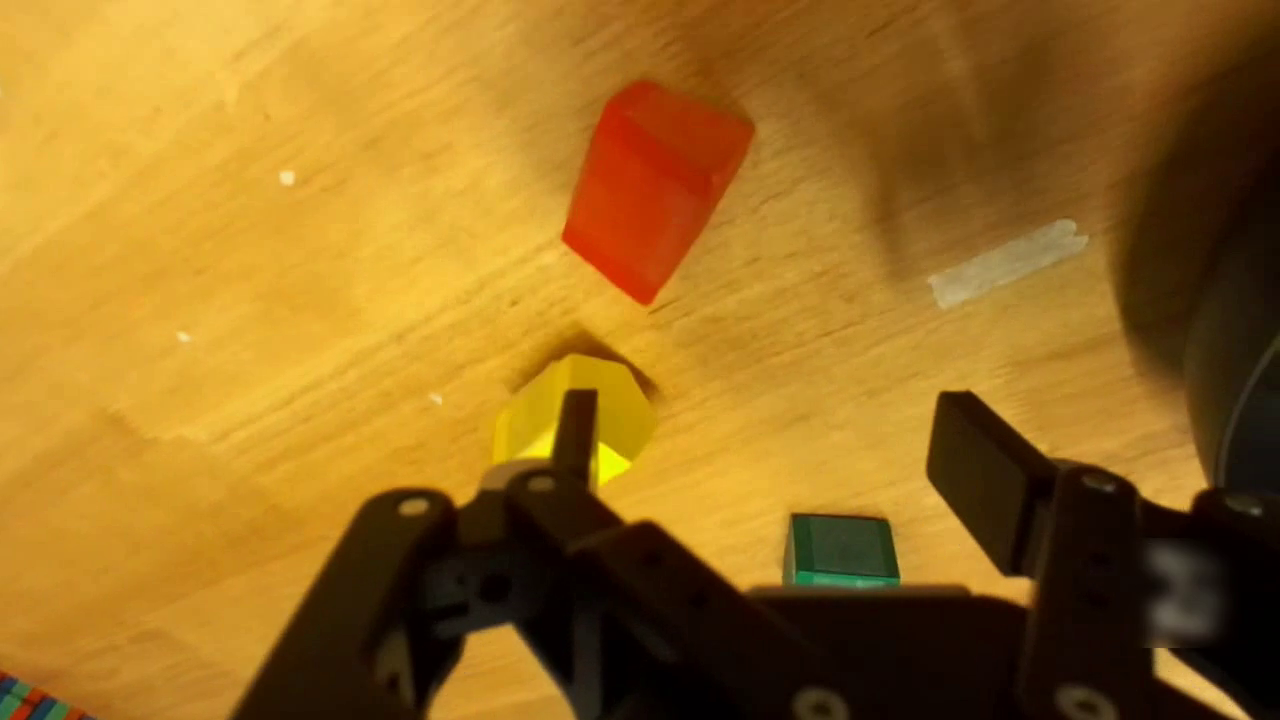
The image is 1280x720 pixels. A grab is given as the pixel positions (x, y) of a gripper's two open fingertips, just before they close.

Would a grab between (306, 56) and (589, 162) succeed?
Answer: No

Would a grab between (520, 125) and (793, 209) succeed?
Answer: Yes

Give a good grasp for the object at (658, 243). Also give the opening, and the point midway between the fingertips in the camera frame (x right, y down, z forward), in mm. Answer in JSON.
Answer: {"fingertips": [[539, 153], [747, 194]], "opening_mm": 56, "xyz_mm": [0, -50, 193]}

